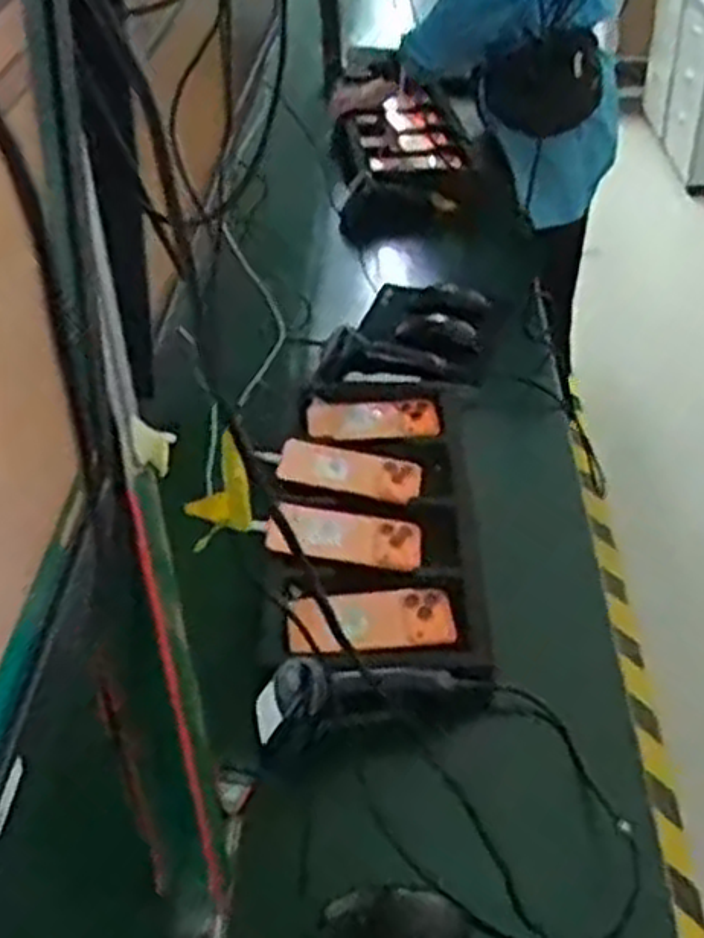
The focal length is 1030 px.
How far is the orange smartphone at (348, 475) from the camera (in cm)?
123.7
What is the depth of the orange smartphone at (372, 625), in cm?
102.8
